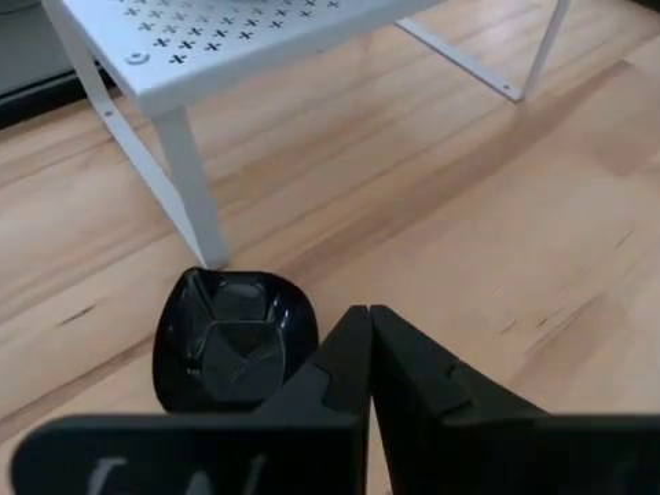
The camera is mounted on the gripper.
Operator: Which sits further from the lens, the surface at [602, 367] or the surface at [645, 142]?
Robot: surface at [645, 142]
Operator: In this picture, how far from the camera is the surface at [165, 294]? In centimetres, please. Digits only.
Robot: 27.9
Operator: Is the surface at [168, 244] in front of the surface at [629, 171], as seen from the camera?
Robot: yes
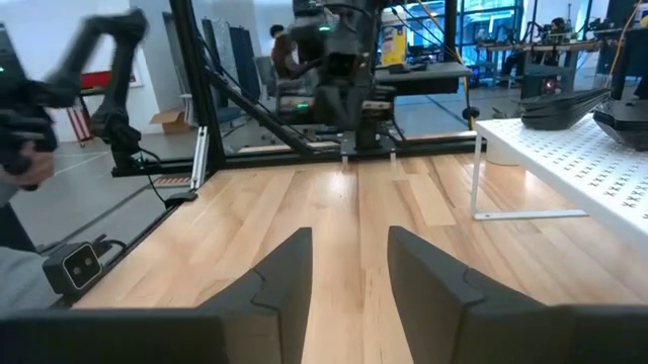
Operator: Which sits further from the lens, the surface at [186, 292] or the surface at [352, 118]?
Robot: surface at [352, 118]
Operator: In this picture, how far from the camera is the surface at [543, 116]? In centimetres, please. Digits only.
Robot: 35.2
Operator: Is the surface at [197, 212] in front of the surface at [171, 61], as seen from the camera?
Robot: yes
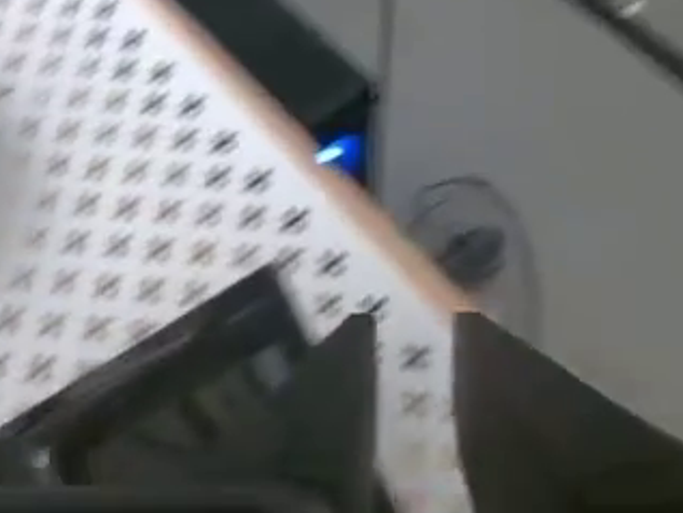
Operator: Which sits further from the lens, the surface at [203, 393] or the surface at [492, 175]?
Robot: surface at [492, 175]
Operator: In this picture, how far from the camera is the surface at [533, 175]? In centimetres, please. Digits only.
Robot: 132.8
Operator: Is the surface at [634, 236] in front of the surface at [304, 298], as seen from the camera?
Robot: no
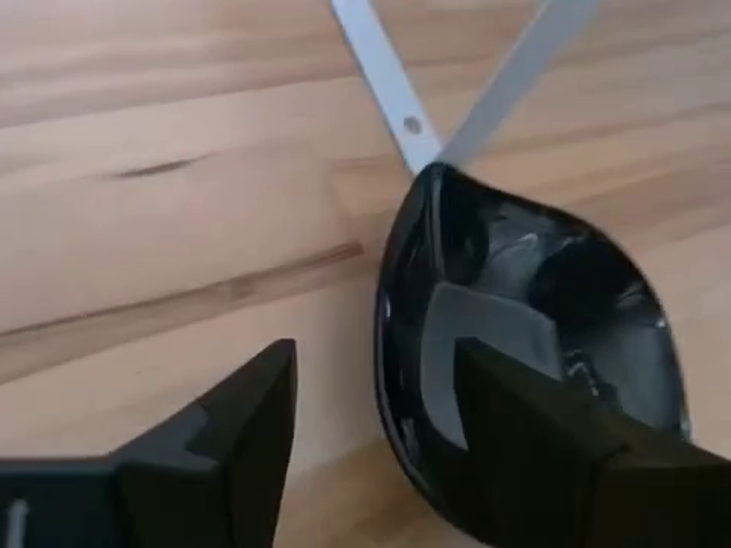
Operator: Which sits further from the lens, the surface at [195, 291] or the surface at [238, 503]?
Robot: surface at [195, 291]
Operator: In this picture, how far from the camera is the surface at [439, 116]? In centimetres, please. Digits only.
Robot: 18.3
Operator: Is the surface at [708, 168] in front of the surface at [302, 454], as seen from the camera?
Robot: no
